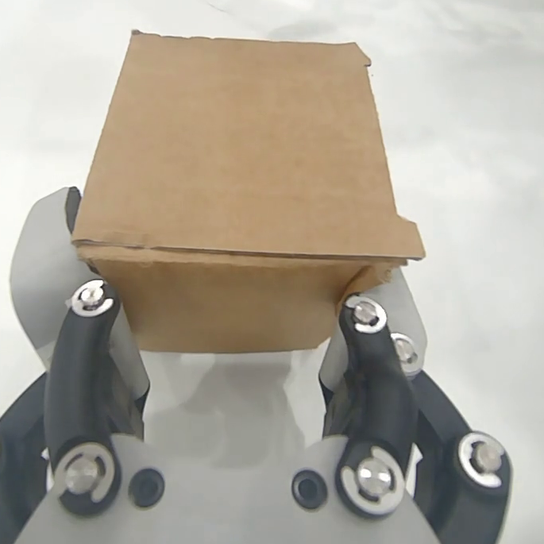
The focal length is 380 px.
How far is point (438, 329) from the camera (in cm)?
16.2
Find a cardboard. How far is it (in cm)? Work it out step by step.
Position in the image: (239, 203)
Endpoints: (84, 188), (394, 204)
Span in the image = √((394 - 84)² + (204 - 188)²) = 310 px
Real span ≈ 7.6 cm
Depth = focal length × real span / span in the image = 380 × 7.6 / 310 = 9.3 cm
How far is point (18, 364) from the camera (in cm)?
14.5
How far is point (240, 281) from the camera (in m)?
0.093
